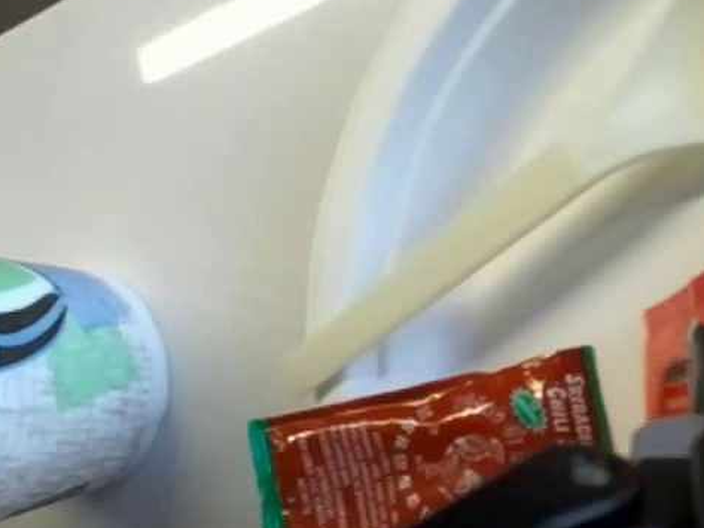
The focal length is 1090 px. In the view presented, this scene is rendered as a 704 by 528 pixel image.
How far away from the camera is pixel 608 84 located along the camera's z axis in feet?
0.726

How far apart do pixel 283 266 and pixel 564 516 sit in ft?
0.573

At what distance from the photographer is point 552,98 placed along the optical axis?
0.751 ft

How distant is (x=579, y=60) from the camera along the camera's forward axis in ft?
0.738

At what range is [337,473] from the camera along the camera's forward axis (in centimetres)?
23.4

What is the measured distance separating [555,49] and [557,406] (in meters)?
0.075

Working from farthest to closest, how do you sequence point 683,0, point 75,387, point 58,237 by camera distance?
1. point 58,237
2. point 75,387
3. point 683,0

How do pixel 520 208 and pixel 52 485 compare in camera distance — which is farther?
pixel 52 485

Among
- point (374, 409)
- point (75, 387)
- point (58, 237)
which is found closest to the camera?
point (374, 409)

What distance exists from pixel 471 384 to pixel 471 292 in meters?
0.023

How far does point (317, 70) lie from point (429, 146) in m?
0.050

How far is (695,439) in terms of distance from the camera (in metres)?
0.125

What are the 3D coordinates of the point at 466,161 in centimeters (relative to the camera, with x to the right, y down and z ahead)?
(2.5, -2.2, 23.6)

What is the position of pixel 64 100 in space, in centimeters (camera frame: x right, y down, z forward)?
(-7.9, -4.6, 32.7)

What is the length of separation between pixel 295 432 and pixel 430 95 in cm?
7.7

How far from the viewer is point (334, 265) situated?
24.3 cm

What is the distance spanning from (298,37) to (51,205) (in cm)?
9.6

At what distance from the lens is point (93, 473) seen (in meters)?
0.289

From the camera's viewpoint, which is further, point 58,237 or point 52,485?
point 58,237

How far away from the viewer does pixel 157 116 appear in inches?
12.03

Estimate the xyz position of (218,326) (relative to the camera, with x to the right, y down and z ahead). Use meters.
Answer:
(-0.033, 0.016, 0.291)

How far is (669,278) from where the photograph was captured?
21.5 cm

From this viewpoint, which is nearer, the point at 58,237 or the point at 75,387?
the point at 75,387
